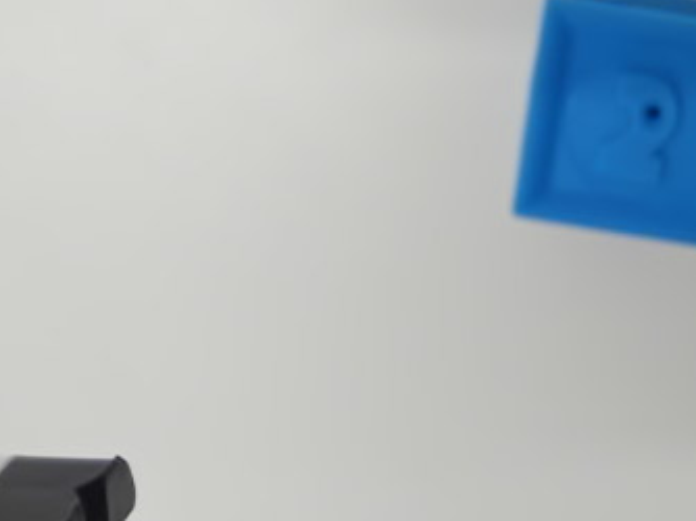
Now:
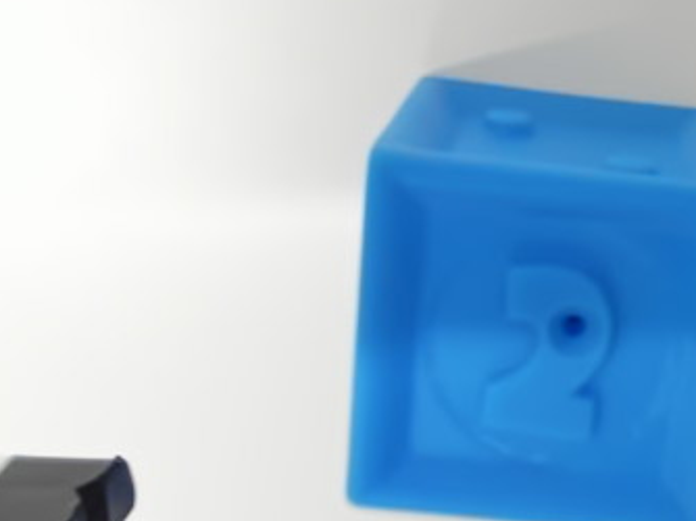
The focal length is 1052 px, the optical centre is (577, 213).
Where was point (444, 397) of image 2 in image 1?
[575, 151]
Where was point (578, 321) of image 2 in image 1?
[656, 111]
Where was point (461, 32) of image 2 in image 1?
out of view
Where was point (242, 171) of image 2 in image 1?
[433, 27]
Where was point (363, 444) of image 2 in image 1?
[525, 176]
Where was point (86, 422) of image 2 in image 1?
[311, 190]
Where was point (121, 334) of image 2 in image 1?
[342, 131]
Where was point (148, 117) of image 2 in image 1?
out of view
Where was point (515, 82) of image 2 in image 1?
out of view
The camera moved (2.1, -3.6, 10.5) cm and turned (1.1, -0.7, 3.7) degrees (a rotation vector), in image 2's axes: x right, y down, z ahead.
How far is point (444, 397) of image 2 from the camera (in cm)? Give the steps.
Same point in image 1: (575, 151)
Lens distortion: small
Corrected for the turn = (575, 151) rotated by (-1.1, 0.7, -3.7) degrees = (584, 171)
Parallax in y = 171 - 397 = -226 px
Pixels from centre = 171 - 213 = -42 px
Depth = (focal length · move down - pixels from centre · move ahead) / parallax = (1052 · (-3.6) - (-42) · 10.5) / (-226) = (-3787.2 - (-441)) / (-226) = -3346.2 / (-226) = 14.8 cm
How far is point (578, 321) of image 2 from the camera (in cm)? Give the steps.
Same point in image 1: (656, 111)
Lens distortion: small
Corrected for the turn = (656, 111) rotated by (-1.1, 0.7, -3.7) degrees = (663, 126)
Parallax in y = 126 - 321 = -195 px
Pixels from centre = 126 - 213 = -87 px
Depth = (focal length · move down - pixels from centre · move ahead) / parallax = (1052 · (-3.6) - (-87) · 10.5) / (-195) = (-3787.2 - (-913.5)) / (-195) = -2873.7 / (-195) = 14.7 cm
